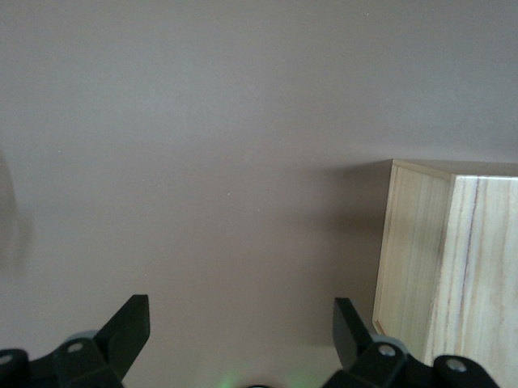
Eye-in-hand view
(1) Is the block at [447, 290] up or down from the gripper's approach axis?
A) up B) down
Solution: B
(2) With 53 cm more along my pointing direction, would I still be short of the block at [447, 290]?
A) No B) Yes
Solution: A
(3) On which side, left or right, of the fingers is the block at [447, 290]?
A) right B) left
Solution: A
